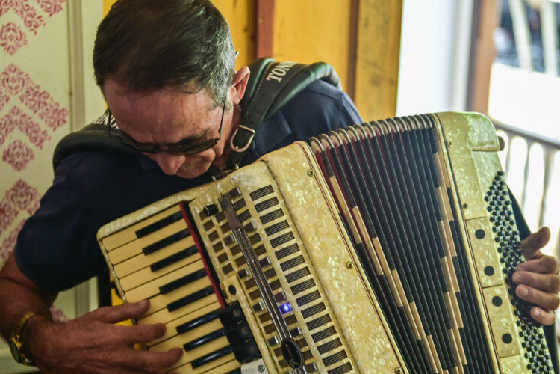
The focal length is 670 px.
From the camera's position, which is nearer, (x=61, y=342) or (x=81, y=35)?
(x=61, y=342)

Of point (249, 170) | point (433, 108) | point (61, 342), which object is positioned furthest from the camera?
point (433, 108)

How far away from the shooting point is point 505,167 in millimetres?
3458

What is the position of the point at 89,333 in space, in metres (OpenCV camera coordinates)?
(-0.37, 0.28, 1.29)

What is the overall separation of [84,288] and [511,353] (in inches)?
51.2

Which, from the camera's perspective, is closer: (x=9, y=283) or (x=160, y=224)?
(x=160, y=224)

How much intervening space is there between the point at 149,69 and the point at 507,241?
73 cm

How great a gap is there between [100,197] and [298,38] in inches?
39.5

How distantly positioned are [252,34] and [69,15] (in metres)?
0.57

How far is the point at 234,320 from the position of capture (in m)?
1.15

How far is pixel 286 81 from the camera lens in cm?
155

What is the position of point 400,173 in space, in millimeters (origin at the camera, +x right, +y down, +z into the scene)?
(216, -23, 1194)

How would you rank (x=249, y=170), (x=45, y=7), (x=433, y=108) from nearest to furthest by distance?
(x=249, y=170) < (x=45, y=7) < (x=433, y=108)

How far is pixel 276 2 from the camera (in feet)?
7.06

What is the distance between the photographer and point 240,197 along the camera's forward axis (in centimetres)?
112

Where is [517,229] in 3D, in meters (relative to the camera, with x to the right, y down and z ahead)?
(0.45, 0.08, 1.27)

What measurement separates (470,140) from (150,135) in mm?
601

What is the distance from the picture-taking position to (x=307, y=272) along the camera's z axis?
1.09 m

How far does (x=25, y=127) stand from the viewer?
6.22 ft

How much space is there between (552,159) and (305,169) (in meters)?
2.37

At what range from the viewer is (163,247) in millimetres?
1223

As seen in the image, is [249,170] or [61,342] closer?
[249,170]

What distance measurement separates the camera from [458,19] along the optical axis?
2769 mm
